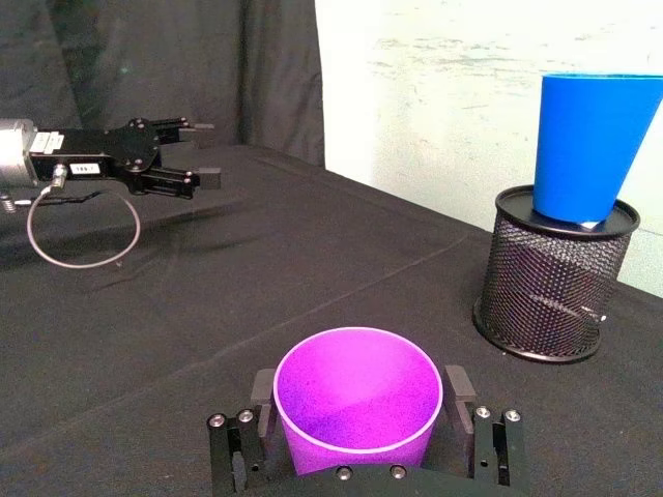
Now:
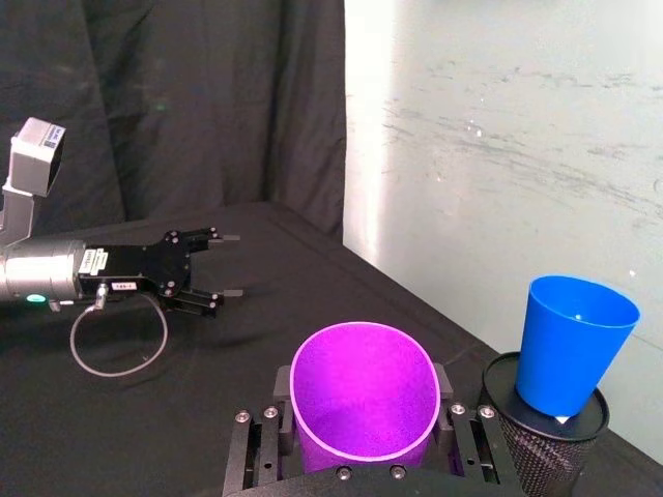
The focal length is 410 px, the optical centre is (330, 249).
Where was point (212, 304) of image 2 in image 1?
[187, 180]
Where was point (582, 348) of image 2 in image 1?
[610, 115]
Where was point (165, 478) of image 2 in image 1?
[145, 357]
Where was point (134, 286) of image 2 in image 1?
[96, 168]
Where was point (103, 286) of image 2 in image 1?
[60, 167]
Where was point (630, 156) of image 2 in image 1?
[620, 34]
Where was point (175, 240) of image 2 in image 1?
[141, 126]
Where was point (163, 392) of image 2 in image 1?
[140, 289]
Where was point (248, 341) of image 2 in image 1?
[232, 244]
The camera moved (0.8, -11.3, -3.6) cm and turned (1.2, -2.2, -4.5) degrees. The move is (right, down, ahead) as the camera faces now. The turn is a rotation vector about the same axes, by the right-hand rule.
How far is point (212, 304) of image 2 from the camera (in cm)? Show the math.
Match in image 1: (187, 180)
Lens distortion: small
With the camera's turn undone = (187, 180) rotated by (-1.2, 2.2, 4.5) degrees = (210, 179)
Disparity in y = 179 - 304 = -125 px
Pixels from centre = 179 - 249 = -70 px
Depth = (focal length × move down - pixels from centre × move ahead) / disparity = (410 × (-11.3) - (-70) × (-3.6)) / (-125) = (-4633 - 252) / (-125) = -4885 / (-125) = 39.1 cm
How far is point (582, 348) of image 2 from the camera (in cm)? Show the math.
Match in image 1: (610, 115)
Lens distortion: small
With the camera's turn undone = (610, 115) rotated by (-1.2, 2.2, 4.5) degrees = (642, 144)
Disparity in y = 144 - 348 = -204 px
Pixels from centre = 144 - 249 = -105 px
Depth = (focal length × move down - pixels from centre × move ahead) / disparity = (410 × (-11.3) - (-105) × (-3.6)) / (-204) = (-4633 - 378) / (-204) = -5011 / (-204) = 24.6 cm
